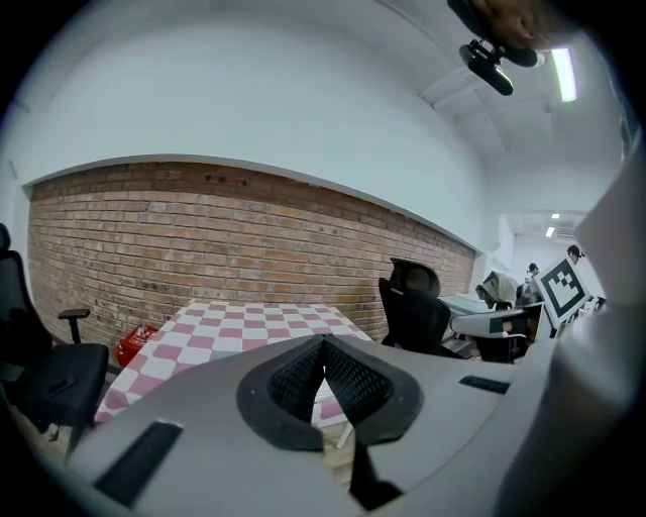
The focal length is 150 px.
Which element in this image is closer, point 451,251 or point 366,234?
point 366,234

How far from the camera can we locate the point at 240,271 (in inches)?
28.27

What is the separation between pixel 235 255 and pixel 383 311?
1.081 metres

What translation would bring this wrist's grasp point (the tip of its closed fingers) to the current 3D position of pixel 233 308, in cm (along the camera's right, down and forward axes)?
(-42.9, 18.0, 53.5)

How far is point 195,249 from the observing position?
2.041 ft

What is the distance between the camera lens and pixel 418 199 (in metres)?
0.972

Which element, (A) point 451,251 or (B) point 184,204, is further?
(A) point 451,251

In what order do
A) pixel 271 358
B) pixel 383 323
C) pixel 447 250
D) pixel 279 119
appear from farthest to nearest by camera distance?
1. pixel 447 250
2. pixel 383 323
3. pixel 279 119
4. pixel 271 358

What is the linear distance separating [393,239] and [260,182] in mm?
949

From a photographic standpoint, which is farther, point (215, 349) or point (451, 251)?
point (451, 251)

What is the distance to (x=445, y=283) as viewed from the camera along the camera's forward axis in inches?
58.31

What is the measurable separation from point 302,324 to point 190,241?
67.1 centimetres

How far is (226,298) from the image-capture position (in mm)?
701

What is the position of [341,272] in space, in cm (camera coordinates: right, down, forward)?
(11.8, 8.0, 93.3)

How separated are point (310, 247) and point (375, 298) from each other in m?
0.621

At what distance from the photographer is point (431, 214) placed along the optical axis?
1.054 meters

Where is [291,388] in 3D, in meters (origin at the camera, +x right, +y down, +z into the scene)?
(-0.016, 0.066, 0.063)

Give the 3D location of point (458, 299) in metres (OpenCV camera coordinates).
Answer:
(1.605, 0.474, 1.415)

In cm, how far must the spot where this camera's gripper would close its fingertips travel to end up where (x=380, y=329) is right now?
122.4

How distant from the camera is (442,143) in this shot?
3.508ft

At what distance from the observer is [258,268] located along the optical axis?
751mm

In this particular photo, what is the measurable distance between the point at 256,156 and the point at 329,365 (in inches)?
30.08

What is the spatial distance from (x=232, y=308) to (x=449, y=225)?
5.968 ft

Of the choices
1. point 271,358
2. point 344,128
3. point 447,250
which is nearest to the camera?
point 271,358

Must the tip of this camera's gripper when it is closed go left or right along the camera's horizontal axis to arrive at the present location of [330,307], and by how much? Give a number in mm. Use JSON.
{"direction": "right", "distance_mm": 39}

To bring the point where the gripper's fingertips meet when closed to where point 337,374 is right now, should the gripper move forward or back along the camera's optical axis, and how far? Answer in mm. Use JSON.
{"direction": "back", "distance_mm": 27}

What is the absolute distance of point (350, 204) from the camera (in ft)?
2.962
